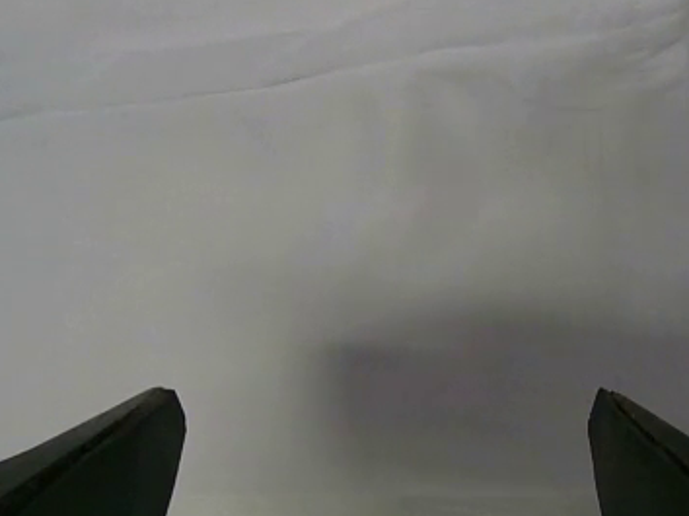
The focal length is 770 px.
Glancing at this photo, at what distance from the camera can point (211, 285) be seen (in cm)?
20.9

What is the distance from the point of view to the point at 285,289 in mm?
202

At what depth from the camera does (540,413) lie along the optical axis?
18.6 centimetres

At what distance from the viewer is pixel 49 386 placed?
23.6cm

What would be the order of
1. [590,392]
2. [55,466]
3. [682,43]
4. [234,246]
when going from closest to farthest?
[55,466] < [682,43] < [590,392] < [234,246]

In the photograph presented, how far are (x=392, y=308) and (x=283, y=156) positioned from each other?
46mm

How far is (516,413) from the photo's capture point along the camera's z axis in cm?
18.8

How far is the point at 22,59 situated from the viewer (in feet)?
0.697

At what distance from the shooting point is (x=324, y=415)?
20.6 cm

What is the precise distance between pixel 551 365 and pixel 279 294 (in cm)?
7.3

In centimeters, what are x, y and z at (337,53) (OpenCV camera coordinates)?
(-0.1, -4.7, 18.4)

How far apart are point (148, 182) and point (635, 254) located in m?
0.125

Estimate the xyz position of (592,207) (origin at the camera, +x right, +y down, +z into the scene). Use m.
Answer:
(0.057, -0.012, 0.171)

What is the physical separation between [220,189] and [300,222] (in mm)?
23

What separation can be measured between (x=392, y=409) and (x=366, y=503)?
30 millimetres

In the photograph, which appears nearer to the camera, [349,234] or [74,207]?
[349,234]

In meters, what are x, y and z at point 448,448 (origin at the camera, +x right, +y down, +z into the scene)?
(0.027, 0.050, 0.196)

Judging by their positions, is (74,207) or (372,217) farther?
(74,207)

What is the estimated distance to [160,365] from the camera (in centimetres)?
22.0

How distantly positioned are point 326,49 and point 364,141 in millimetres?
23

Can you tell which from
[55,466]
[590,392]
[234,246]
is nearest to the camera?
[55,466]

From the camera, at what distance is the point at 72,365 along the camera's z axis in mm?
231

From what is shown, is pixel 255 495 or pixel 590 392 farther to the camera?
pixel 255 495
